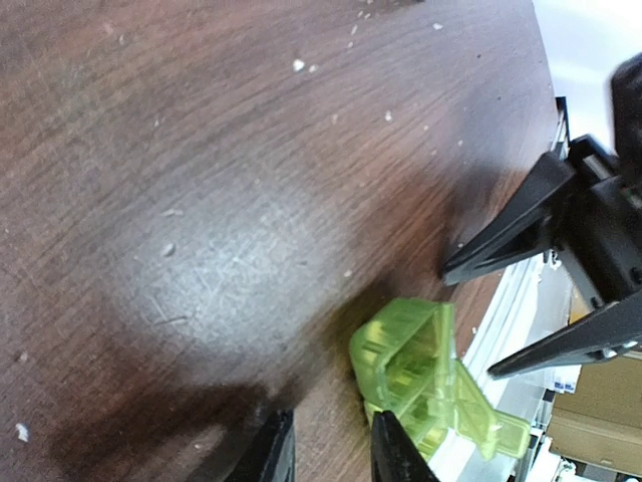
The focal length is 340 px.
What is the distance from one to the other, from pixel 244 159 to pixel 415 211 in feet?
0.268

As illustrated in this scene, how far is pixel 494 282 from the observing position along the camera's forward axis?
0.730 feet

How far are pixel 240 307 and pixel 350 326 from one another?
46 millimetres

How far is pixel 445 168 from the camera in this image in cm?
15.5

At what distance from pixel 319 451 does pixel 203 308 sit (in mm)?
77

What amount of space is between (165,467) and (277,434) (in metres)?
0.035

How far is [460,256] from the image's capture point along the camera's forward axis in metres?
0.149

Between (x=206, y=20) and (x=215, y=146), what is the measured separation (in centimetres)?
3.4

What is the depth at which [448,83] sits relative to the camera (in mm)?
153

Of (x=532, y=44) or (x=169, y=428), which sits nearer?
(x=169, y=428)

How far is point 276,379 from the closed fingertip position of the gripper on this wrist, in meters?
0.023

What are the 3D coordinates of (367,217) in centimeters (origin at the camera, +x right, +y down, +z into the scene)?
(1.3, -1.2, 11.8)

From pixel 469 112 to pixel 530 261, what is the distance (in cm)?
18.8

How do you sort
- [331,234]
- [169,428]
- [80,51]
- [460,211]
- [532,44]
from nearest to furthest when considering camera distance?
[80,51] < [169,428] < [331,234] < [460,211] < [532,44]

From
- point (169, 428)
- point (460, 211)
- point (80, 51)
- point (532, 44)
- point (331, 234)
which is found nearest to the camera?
point (80, 51)

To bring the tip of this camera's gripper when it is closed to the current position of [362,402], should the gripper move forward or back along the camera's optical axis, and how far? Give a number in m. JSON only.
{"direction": "forward", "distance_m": 0.036}

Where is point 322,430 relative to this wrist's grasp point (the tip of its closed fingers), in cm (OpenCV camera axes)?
(-0.4, 1.4, 2.1)

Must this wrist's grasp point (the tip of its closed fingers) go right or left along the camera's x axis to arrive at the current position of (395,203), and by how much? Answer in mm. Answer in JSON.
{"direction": "right", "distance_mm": 24}

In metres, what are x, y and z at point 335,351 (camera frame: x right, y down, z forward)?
(0.002, 0.035, 0.114)

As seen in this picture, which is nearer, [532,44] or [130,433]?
[130,433]

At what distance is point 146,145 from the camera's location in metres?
0.065

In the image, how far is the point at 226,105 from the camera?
0.253ft

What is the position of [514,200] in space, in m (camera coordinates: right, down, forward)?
(0.085, -0.023, 0.139)

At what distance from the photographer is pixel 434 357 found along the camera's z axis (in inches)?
4.56

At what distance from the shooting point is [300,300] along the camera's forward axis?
0.101 m

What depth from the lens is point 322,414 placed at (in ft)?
0.371

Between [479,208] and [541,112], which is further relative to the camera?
[541,112]
